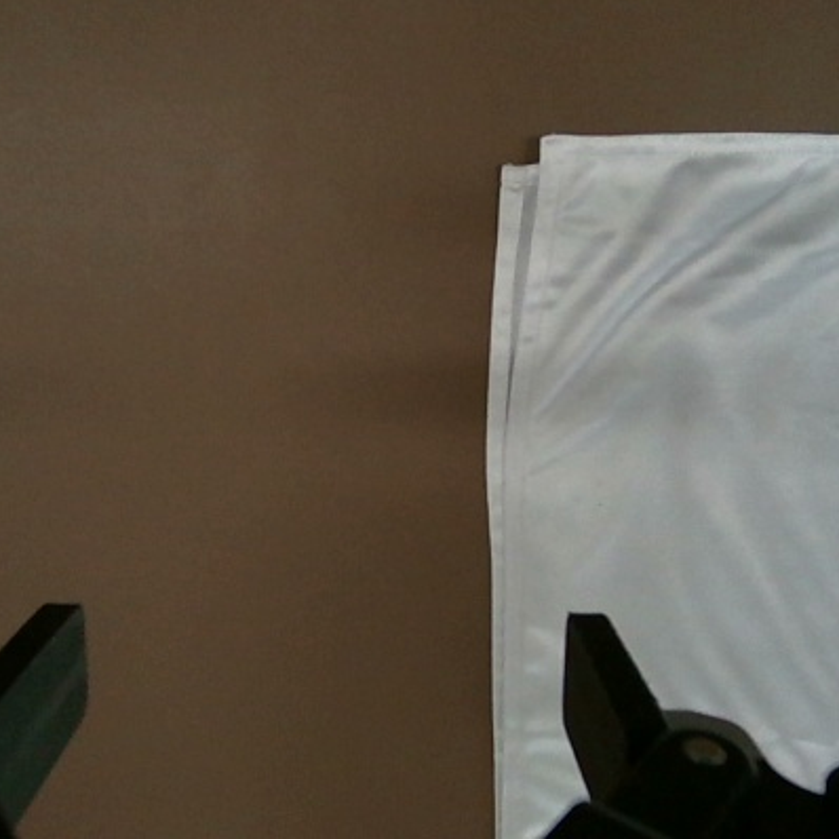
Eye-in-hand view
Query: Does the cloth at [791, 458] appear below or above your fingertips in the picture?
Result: Above
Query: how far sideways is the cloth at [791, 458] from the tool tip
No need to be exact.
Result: Right: 24 centimeters
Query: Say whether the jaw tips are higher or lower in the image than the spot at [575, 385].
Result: Lower
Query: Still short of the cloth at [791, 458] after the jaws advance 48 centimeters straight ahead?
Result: Nope
